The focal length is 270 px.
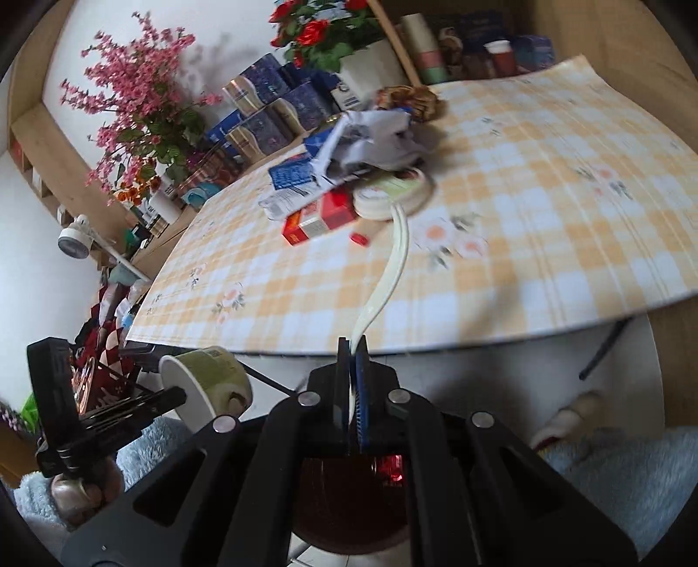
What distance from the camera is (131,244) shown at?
1458 millimetres

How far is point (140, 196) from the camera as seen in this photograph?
103.3cm

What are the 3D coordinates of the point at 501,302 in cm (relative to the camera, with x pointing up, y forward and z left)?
(-1.6, 16.6, -10.6)

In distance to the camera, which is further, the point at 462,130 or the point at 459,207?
the point at 462,130

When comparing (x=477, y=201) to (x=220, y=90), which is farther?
(x=220, y=90)

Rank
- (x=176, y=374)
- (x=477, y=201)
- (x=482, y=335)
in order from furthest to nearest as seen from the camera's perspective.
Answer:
(x=477, y=201), (x=176, y=374), (x=482, y=335)

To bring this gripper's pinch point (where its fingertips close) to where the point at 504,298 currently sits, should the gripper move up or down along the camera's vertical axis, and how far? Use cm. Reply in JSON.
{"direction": "up", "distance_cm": 2.3}

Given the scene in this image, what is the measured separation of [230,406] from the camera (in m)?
0.182

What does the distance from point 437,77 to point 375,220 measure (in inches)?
19.45

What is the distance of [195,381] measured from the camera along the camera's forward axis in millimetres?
168

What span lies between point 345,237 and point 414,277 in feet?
0.346

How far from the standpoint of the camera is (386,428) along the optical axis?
2.64 inches

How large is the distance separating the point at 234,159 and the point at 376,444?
1.122 metres

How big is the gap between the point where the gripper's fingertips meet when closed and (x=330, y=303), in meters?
0.118

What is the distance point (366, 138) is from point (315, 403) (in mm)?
237

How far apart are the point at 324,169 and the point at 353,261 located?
9.8 centimetres

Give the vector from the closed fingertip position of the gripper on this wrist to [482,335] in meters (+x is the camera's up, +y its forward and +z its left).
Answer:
(0.000, 0.032, -0.087)

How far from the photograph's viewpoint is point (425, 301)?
0.198 m

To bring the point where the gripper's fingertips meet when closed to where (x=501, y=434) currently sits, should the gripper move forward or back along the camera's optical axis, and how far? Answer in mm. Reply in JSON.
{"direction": "back", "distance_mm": 73}

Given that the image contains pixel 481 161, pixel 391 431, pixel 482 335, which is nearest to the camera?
pixel 391 431

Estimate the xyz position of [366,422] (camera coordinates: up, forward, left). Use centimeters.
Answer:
(-4.0, 6.8, -0.5)

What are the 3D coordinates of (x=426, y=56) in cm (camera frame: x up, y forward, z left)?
(51.5, 44.0, -17.7)

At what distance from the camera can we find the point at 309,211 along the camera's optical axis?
319 mm

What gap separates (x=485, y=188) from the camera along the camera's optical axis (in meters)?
0.237

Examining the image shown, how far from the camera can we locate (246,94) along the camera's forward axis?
71.1 cm

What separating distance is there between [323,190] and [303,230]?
2.45 inches
